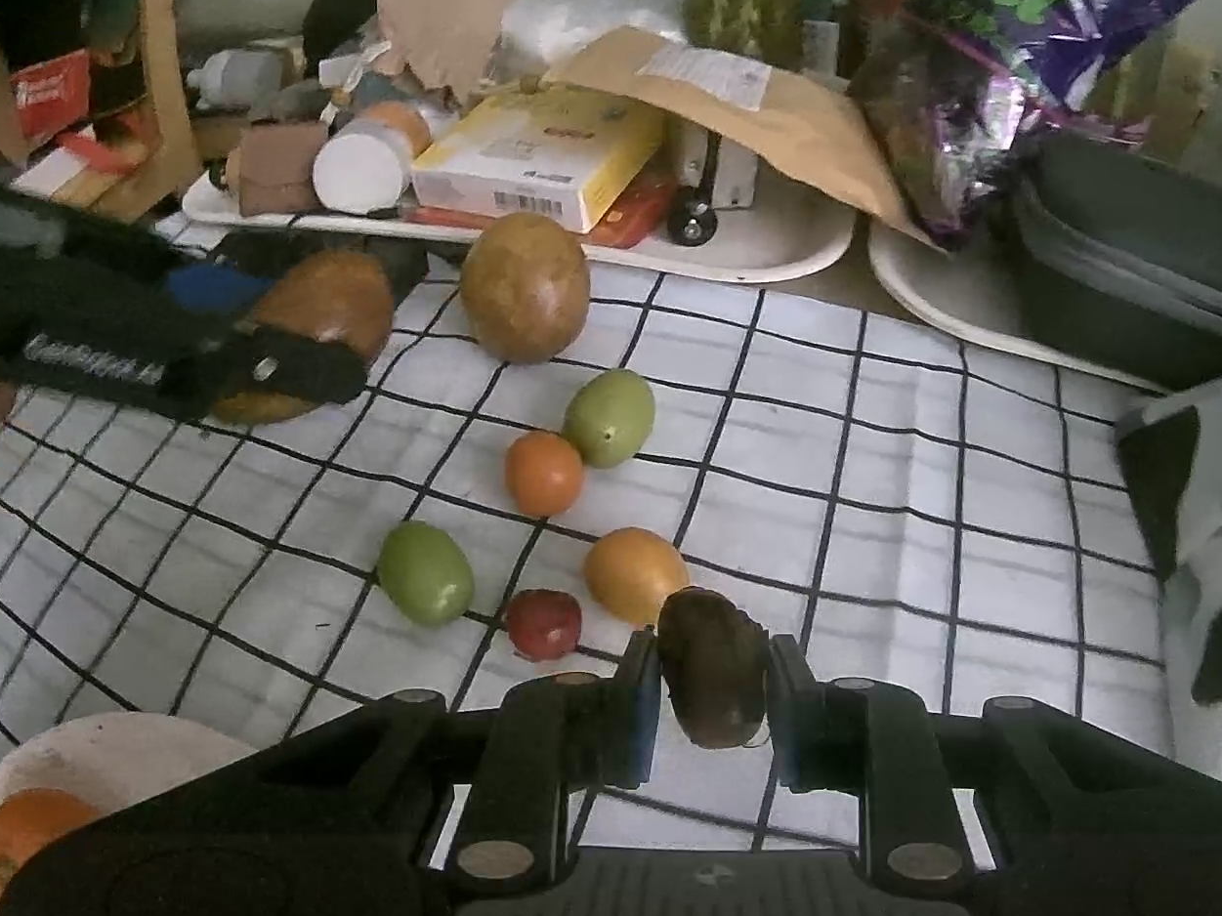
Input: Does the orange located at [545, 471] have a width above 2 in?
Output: no
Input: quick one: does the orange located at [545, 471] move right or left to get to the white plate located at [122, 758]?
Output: left
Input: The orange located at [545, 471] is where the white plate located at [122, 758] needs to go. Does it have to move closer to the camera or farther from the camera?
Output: farther
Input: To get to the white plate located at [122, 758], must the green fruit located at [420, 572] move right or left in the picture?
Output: left
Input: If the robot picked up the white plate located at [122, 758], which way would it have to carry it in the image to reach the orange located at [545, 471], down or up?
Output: up
